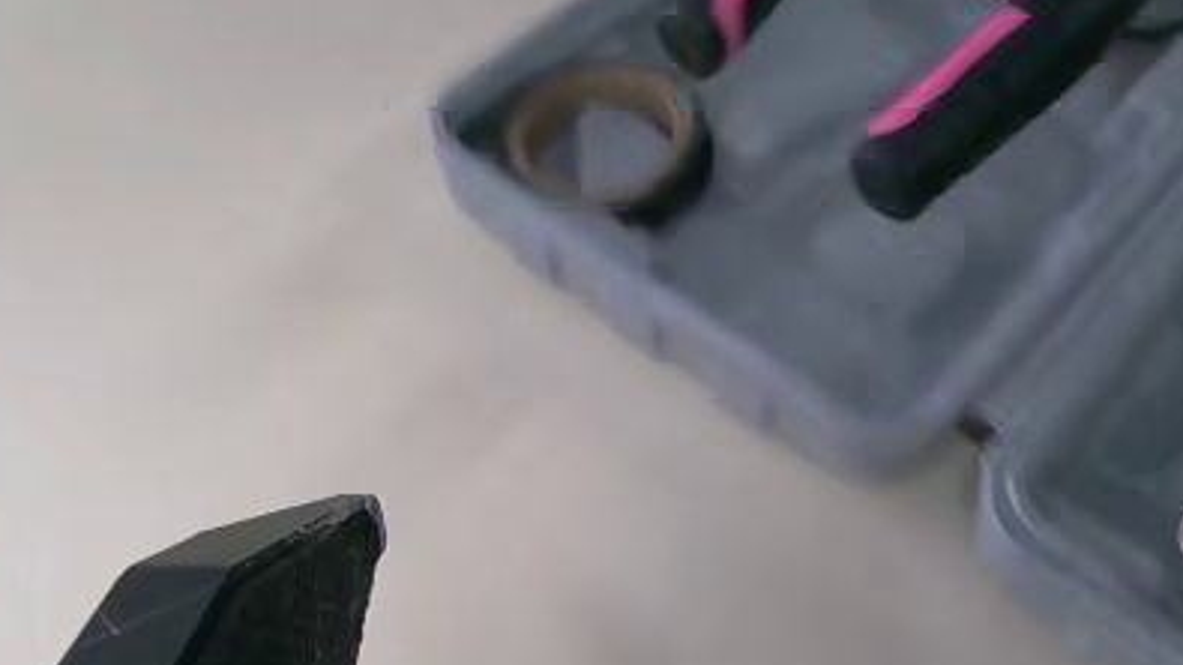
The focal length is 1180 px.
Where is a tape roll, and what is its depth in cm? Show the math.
Pixel: (546, 115)
Edges: (515, 106), (710, 166)
Apparent size = √((710 − 515)² + (166 − 106)²) = 204 px
Physical size ≈ 4.2 cm
Distance from the camera = focal length × physical size / apparent size = 1180 × 4.2 / 204 = 24.3 cm
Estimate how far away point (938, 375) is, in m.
0.22
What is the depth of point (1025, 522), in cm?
18.6
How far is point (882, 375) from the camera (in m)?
0.22
